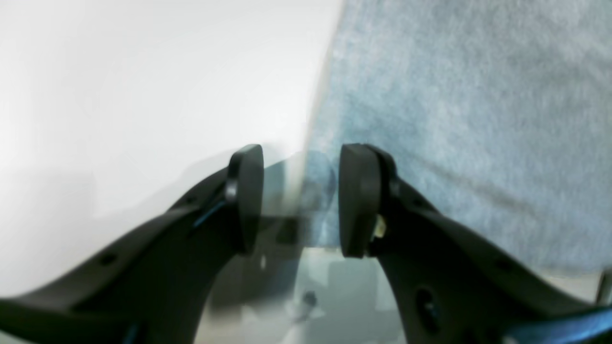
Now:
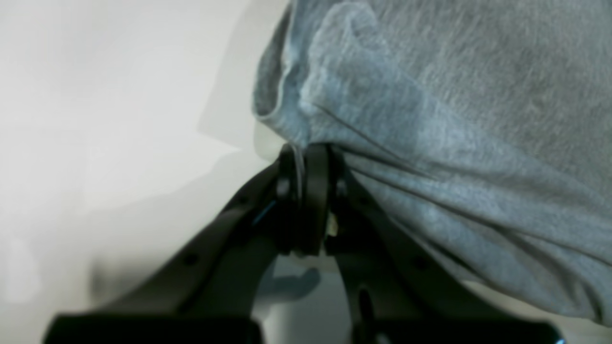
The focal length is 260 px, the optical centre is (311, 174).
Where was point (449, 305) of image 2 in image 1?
on the gripper
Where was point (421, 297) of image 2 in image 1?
on the gripper
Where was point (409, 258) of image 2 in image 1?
on the gripper
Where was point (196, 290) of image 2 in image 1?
on the gripper
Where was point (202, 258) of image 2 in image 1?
on the gripper
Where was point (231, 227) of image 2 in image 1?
on the gripper
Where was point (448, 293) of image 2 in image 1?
on the gripper
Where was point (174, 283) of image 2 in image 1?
on the gripper
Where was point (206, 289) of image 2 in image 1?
on the gripper
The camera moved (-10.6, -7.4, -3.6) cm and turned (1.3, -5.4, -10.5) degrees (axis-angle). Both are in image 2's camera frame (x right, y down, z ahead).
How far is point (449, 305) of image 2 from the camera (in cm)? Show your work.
Same point in image 1: it moves with the camera, so can't triangulate
Estimated depth ≈ 5.3 cm
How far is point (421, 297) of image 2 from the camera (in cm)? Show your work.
Same point in image 1: it moves with the camera, so can't triangulate
Estimated depth ≈ 5.5 cm
